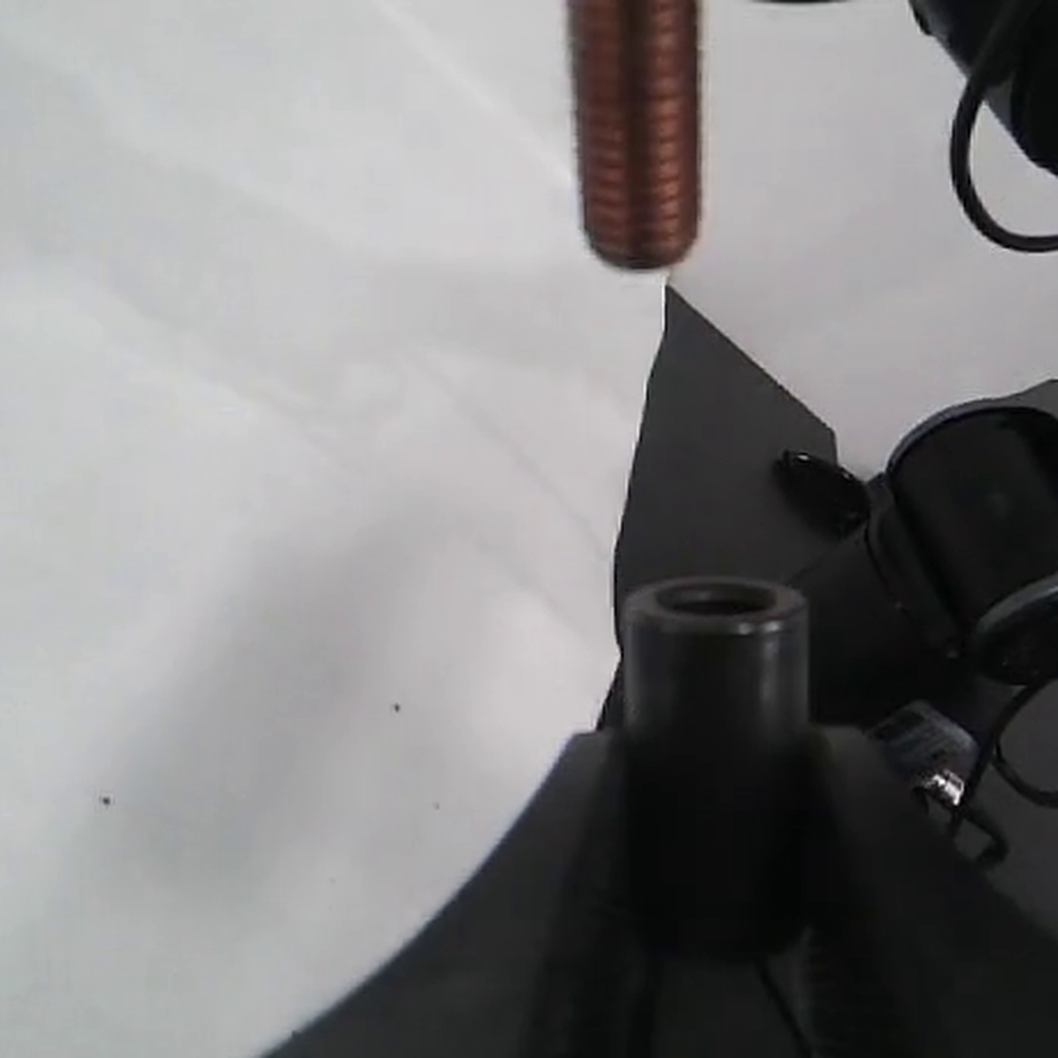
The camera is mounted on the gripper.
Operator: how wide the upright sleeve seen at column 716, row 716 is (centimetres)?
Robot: About 1.7 centimetres.
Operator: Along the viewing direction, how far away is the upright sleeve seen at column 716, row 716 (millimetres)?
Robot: It's 103 millimetres away.
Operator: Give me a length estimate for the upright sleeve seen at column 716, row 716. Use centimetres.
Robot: I'd put the upright sleeve seen at column 716, row 716 at 3.6 centimetres.
